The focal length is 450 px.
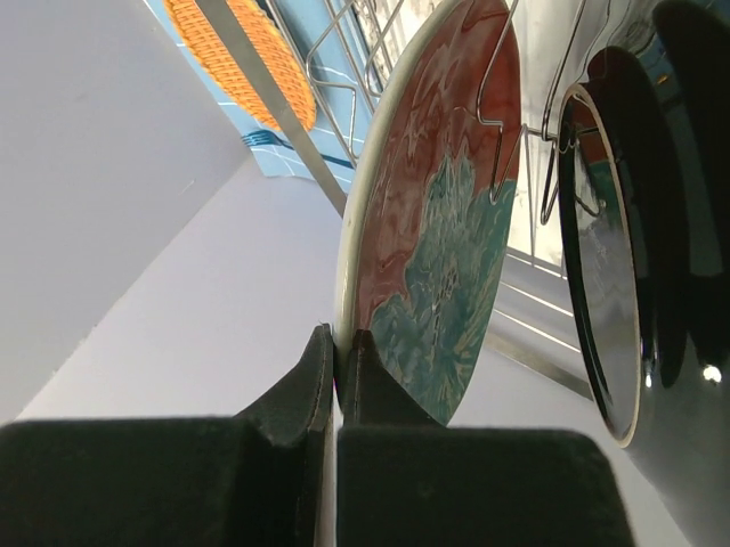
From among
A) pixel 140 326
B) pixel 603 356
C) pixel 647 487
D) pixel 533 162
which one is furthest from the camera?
pixel 140 326

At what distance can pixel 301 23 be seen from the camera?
0.35m

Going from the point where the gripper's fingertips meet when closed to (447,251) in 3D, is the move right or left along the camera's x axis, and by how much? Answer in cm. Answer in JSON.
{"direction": "right", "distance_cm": 3.9}

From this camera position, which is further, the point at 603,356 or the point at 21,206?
the point at 21,206

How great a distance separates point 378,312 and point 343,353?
3.0 centimetres

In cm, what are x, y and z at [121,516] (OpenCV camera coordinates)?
(-1.6, 1.6, 2.9)

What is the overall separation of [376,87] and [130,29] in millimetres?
353

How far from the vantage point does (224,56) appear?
0.45m

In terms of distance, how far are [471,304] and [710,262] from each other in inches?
5.02

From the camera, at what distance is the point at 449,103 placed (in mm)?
147

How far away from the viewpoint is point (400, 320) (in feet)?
0.52

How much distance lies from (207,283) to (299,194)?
0.18m

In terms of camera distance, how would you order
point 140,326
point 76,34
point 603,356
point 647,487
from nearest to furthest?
point 603,356 < point 647,487 < point 76,34 < point 140,326

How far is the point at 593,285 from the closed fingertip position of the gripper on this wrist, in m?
0.13

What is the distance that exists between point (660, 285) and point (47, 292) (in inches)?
25.77

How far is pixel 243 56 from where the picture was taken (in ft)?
0.75

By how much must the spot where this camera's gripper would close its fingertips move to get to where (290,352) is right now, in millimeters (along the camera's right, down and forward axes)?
(-83, 66, 362)

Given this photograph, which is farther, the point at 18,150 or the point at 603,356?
the point at 18,150

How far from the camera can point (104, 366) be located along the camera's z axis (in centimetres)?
58.3

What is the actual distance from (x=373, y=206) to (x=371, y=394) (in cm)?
5.2

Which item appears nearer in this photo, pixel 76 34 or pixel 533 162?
pixel 533 162

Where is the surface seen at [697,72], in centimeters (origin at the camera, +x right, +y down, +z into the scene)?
(7.1, -4.5, 9.6)

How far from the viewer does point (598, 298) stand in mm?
199

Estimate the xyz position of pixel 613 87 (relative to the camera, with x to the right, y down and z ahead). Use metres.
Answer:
(0.068, -0.053, 0.122)

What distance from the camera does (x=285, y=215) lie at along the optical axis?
0.62 metres

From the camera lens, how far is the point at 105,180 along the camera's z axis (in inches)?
22.07

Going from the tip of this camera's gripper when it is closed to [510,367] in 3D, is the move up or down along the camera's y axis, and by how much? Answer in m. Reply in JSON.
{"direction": "down", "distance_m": 0.067}
